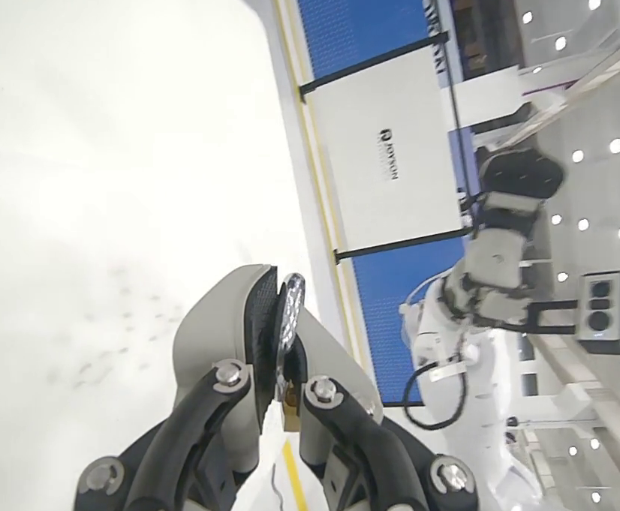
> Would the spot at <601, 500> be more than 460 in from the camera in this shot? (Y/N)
N.
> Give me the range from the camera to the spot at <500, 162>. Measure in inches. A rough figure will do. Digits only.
12
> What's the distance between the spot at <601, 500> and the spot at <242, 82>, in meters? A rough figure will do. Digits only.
7.54
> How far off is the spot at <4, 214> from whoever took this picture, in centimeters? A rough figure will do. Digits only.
18
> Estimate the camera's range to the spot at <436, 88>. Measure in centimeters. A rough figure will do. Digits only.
273
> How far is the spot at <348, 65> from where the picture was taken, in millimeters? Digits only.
2887
